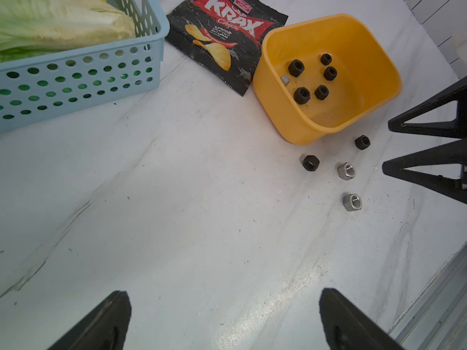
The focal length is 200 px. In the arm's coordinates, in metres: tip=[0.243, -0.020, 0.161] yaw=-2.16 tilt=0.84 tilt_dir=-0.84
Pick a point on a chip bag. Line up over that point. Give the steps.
Chip bag: pixel (218, 30)
Spot straight below the gripper: (181, 274)
Error right in the picture: about 0.039 m
Error up in the picture: about 0.343 m
Picture right, in the arm's axes = (cos(yaw), sin(yaw)) = (cos(-2.16), sin(-2.16)) = (-0.556, -0.831)
Picture up, in the arm's axes = (-sin(yaw), cos(yaw)) = (0.831, -0.556)
Move = error right * picture right + error up * picture up = 0.039 * (-0.556, -0.831) + 0.343 * (0.831, -0.556) = (0.263, -0.223) m
Target = tip + move = (0.243, -0.020) + (0.263, -0.223) = (0.506, -0.243) m
Length of the move = sqrt(0.263^2 + (-0.223)^2) = 0.345 m
Lined up to begin with (within 0.02 m)? 0.345 >= 0.02, so no
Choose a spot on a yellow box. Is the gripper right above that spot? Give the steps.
Yellow box: pixel (367, 83)
Spot straight below the gripper: (181, 274)
Error right in the picture: about 0.314 m
Error up in the picture: about 0.294 m
Picture right, in the arm's axes = (cos(yaw), sin(yaw)) = (cos(-2.16), sin(-2.16)) = (-0.556, -0.831)
Picture up, in the arm's axes = (-sin(yaw), cos(yaw)) = (0.831, -0.556)
Move = error right * picture right + error up * picture up = 0.314 * (-0.556, -0.831) + 0.294 * (0.831, -0.556) = (0.070, -0.424) m
Target = tip + move = (0.243, -0.020) + (0.070, -0.424) = (0.313, -0.444) m
Length of the move = sqrt(0.070^2 + (-0.424)^2) = 0.430 m
Lined up (within 0.02 m)? 0.430 >= 0.02, so no
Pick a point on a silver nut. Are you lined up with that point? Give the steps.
Silver nut: pixel (353, 203)
Spot straight below the gripper: (181, 274)
Error right in the picture: about 0.269 m
Error up in the picture: about 0.093 m
Picture right, in the arm's axes = (cos(yaw), sin(yaw)) = (cos(-2.16), sin(-2.16)) = (-0.556, -0.831)
Picture up, in the arm's axes = (-sin(yaw), cos(yaw)) = (0.831, -0.556)
Move = error right * picture right + error up * picture up = 0.269 * (-0.556, -0.831) + 0.093 * (0.831, -0.556) = (-0.072, -0.275) m
Target = tip + move = (0.243, -0.020) + (-0.072, -0.275) = (0.171, -0.295) m
Length of the move = sqrt((-0.072)^2 + (-0.275)^2) = 0.284 m
Lined up (within 0.02 m)? 0.284 >= 0.02, so no
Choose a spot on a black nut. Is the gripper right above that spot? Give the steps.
Black nut: pixel (302, 93)
Spot straight below the gripper: (181, 274)
Error right in the picture: about 0.186 m
Error up in the picture: about 0.259 m
Picture right, in the arm's axes = (cos(yaw), sin(yaw)) = (cos(-2.16), sin(-2.16)) = (-0.556, -0.831)
Picture up, in the arm's axes = (-sin(yaw), cos(yaw)) = (0.831, -0.556)
Move = error right * picture right + error up * picture up = 0.186 * (-0.556, -0.831) + 0.259 * (0.831, -0.556) = (0.112, -0.299) m
Target = tip + move = (0.243, -0.020) + (0.112, -0.299) = (0.355, -0.319) m
Length of the move = sqrt(0.112^2 + (-0.299)^2) = 0.319 m
Lined up (within 0.02 m)? 0.319 >= 0.02, so no
